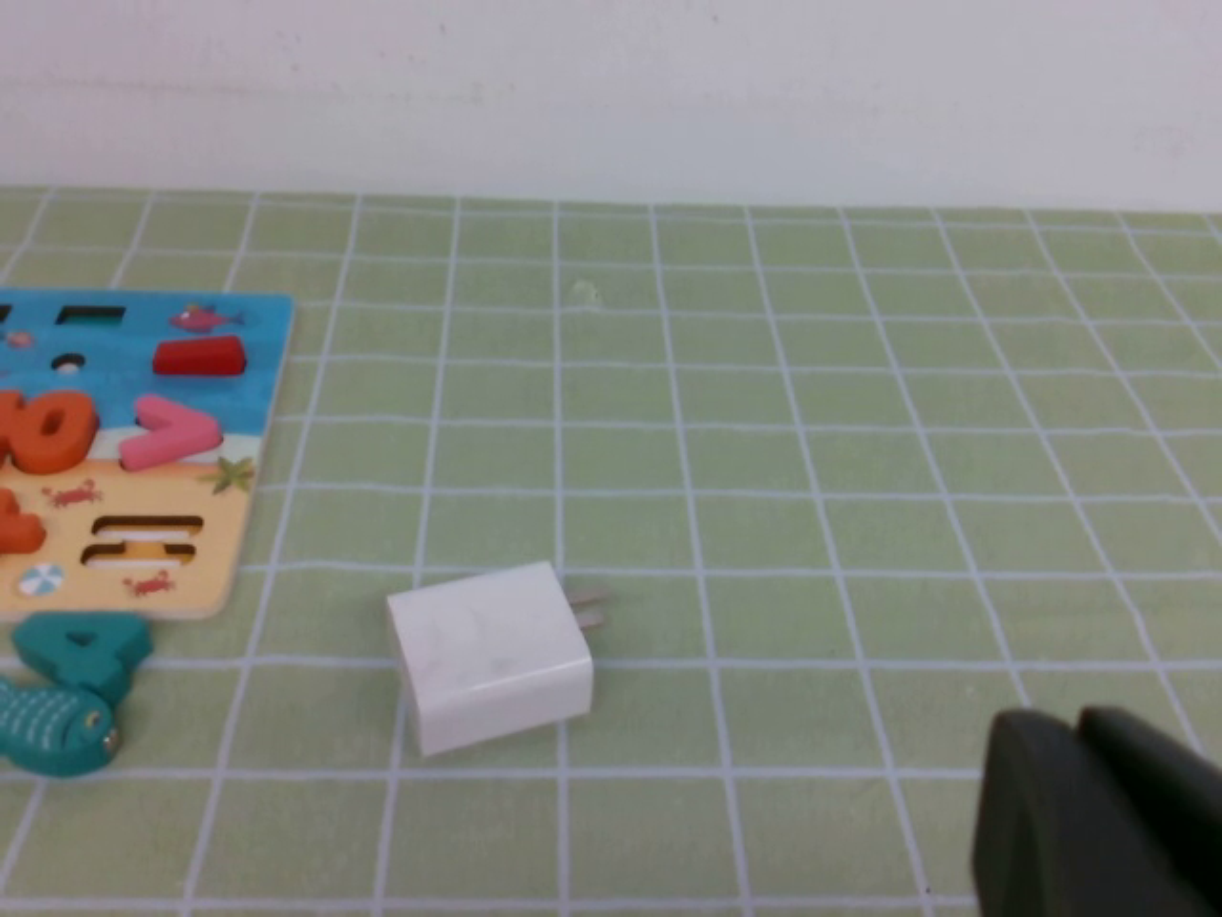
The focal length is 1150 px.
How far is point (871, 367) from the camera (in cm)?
49.0
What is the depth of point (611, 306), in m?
0.512
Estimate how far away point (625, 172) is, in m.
0.571
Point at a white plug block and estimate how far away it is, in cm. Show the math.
Position in the image: (491, 656)
Endpoints: (408, 676), (582, 634)
Apparent size = sqrt((582 - 408)^2 + (676 - 634)^2) = 179 px
Physical size: about 5.2 cm
Depth = focal length * physical size / apparent size = 1150 * 5.2 / 179 = 33.4 cm
